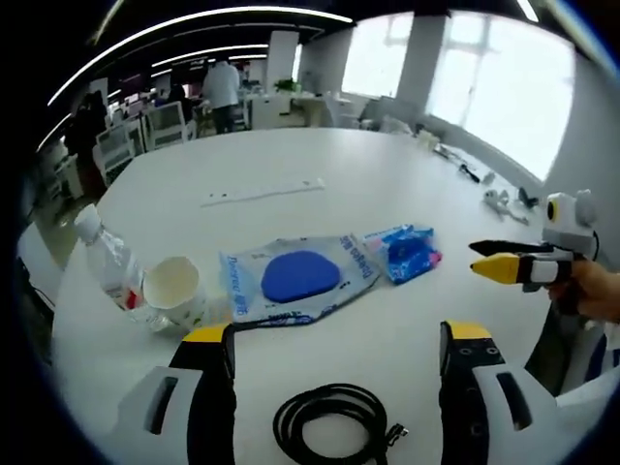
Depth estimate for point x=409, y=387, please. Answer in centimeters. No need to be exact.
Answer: Looks like 18 cm.
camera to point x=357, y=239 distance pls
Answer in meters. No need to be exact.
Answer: Looks like 0.36 m.
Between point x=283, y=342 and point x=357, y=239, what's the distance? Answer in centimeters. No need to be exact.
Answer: Best guess: 22 cm.
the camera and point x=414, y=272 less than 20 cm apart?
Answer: no
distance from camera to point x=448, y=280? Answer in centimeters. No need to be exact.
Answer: Its depth is about 32 cm.
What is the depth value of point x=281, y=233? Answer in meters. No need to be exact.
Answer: 0.35 m.
